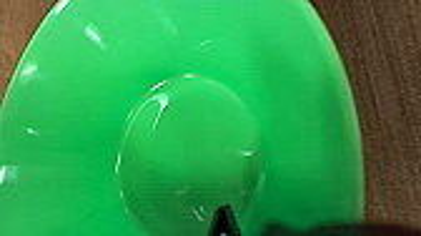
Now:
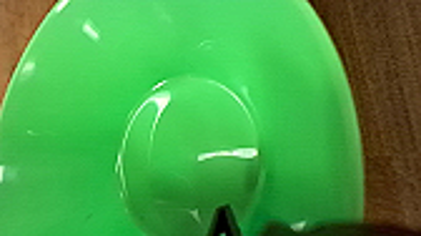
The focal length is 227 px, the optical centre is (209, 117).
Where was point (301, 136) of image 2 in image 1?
[270, 111]
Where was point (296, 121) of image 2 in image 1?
[266, 98]
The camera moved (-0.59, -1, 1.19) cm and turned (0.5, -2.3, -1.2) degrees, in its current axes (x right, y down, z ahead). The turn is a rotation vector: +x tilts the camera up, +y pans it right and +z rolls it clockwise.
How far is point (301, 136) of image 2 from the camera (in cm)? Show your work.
Same point in image 1: (270, 111)
Lens distortion: small
Corrected for the turn = (270, 111) rotated by (-0.5, 2.3, 1.2) degrees = (280, 114)
Shift in y = 114 - 136 = -22 px
Pixels from centre = 114 - 117 = -3 px
Depth = (focal length * move down - pixels from centre * move ahead) / shift = (227 * (-1) - (-3) * 1.19) / (-22) = (-227 - (-3.57)) / (-22) = -223.43 / (-22) = 10.2 cm
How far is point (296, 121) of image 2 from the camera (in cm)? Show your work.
Same point in image 1: (266, 98)
Lens distortion: small
Corrected for the turn = (266, 98) rotated by (-0.5, 2.3, 1.2) degrees = (276, 101)
Shift in x = 276 - 296 = -20 px
Pixels from centre = 276 - 209 = 67 px
Depth = (focal length * move right - pixels from centre * move ahead) / shift = (227 * (-0.59) - 67 * 1.19) / (-20) = (-133.93 - 79.73) / (-20) = -213.66 / (-20) = 10.7 cm
